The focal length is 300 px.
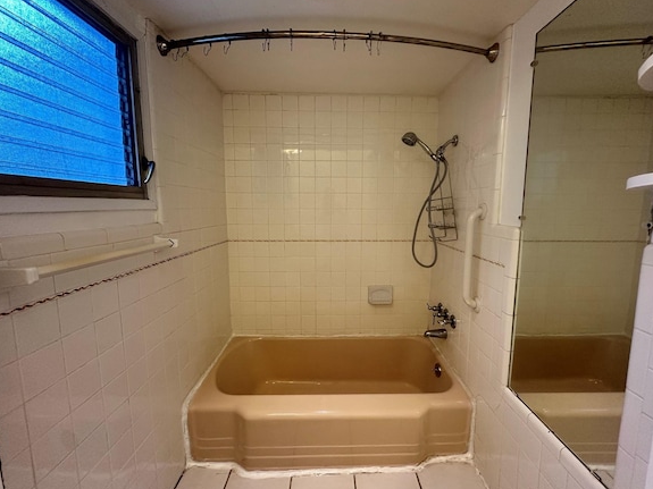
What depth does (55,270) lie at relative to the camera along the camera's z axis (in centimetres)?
73

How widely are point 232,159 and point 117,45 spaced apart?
40.1 inches

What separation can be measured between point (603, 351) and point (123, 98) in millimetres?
2285

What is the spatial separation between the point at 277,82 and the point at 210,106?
45cm

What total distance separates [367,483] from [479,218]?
56.4 inches

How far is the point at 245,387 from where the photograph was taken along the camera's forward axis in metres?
2.14

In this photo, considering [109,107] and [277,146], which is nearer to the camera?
[109,107]

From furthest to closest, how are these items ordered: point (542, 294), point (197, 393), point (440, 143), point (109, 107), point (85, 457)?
point (440, 143) → point (197, 393) → point (542, 294) → point (109, 107) → point (85, 457)

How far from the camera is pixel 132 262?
3.76 ft

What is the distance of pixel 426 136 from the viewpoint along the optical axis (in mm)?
2115

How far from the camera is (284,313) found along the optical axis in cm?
232

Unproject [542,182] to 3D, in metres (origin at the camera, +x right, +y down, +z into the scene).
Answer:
(0.96, -0.28, 1.27)

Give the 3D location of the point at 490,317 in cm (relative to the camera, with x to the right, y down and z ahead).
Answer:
(78, 34, 137)

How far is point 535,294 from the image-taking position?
133cm

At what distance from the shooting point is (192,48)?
4.98 feet

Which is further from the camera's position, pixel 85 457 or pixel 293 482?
pixel 293 482

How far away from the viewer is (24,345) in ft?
2.49

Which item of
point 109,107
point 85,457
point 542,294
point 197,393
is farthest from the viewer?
point 197,393

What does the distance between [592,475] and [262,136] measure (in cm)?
231

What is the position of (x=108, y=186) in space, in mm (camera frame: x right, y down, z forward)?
(-757, -203, 1064)

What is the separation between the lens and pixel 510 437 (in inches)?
48.1

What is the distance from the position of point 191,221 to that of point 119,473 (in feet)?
3.56

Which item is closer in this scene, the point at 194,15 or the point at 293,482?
the point at 194,15
